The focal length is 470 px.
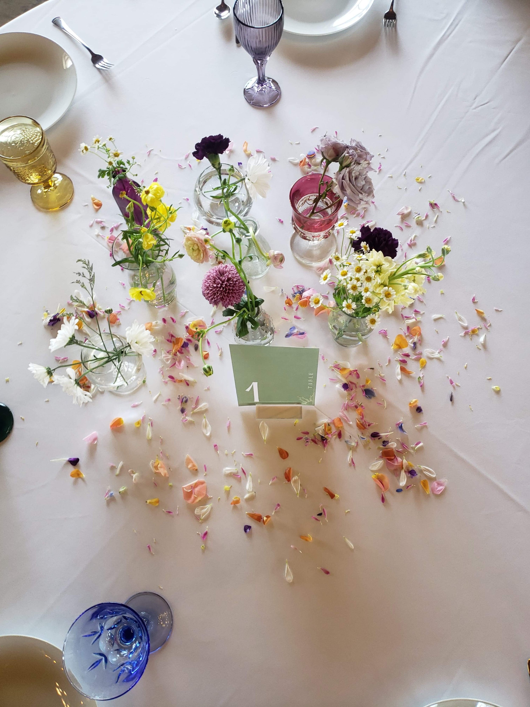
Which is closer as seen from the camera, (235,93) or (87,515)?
(87,515)

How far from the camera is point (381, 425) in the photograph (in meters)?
0.99

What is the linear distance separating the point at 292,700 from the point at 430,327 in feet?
2.60

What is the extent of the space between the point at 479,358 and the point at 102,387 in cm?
82

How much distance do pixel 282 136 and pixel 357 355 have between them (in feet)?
2.03

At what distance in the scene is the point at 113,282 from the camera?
112 centimetres

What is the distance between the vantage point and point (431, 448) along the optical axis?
975 millimetres

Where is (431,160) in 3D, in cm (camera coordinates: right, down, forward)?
(42, -49, 119)

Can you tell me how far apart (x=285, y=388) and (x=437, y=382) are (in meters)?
0.34

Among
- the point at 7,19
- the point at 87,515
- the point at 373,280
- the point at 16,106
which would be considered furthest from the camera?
the point at 7,19

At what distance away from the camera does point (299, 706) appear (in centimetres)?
86

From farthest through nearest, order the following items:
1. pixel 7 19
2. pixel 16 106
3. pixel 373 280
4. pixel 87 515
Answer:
1. pixel 7 19
2. pixel 16 106
3. pixel 87 515
4. pixel 373 280

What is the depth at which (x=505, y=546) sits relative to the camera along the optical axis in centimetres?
92

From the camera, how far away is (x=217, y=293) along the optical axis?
2.61 feet

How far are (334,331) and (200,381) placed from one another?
32 cm

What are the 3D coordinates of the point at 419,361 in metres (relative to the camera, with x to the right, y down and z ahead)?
(0.34, 0.02, 1.04)

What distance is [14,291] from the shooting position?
3.68 ft

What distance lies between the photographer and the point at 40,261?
115 centimetres

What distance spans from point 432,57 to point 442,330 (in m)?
0.79

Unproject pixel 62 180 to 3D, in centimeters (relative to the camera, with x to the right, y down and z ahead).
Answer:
(-52, -45, 121)

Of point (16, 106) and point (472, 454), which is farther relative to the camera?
point (16, 106)

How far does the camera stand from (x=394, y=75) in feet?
4.16

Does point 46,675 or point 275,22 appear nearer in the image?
point 46,675
